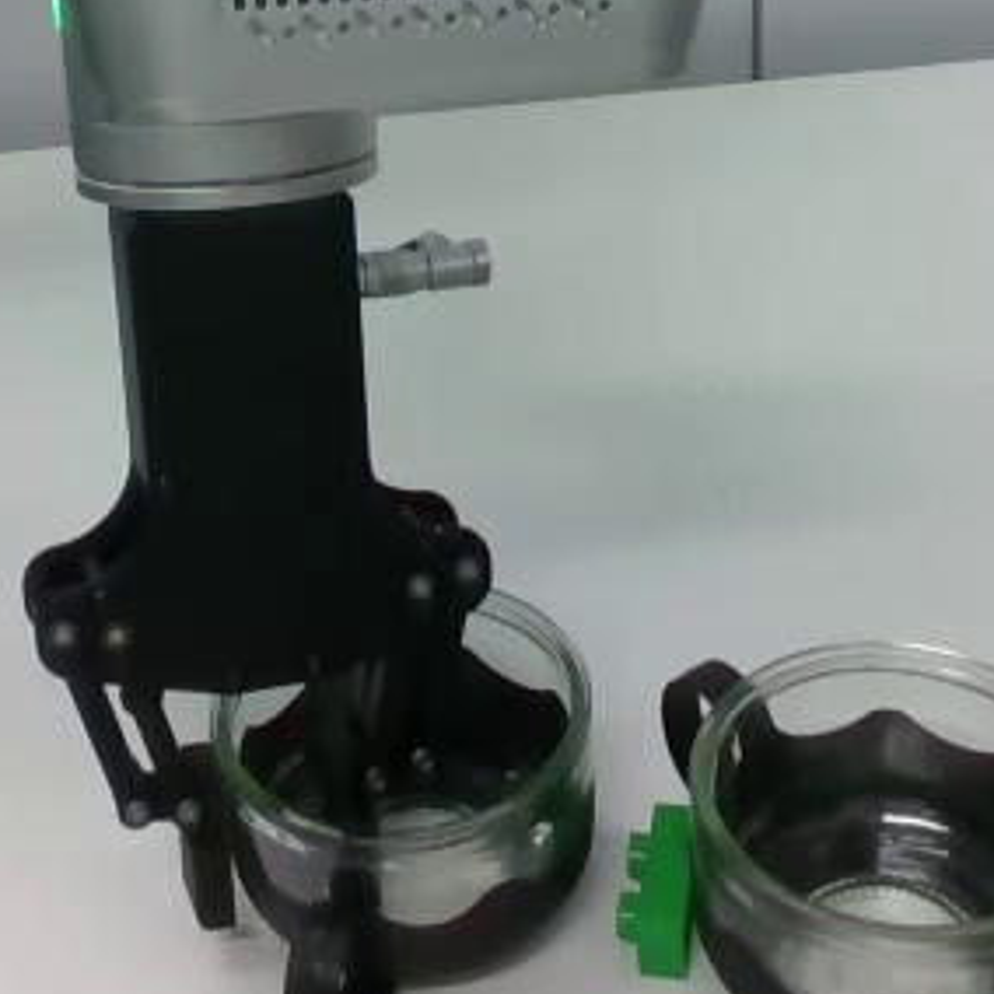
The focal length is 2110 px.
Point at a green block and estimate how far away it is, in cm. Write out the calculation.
Pixel: (663, 862)
Endpoints: (654, 810), (654, 978)
Size in pixels = 978 - 810 = 168 px
True size ~ 3.2 cm
Depth = focal length * true size / size in pixels = 2110 * 3.2 / 168 = 40.2 cm
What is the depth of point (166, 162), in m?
0.339
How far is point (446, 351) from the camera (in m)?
0.596
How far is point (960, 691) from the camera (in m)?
0.410
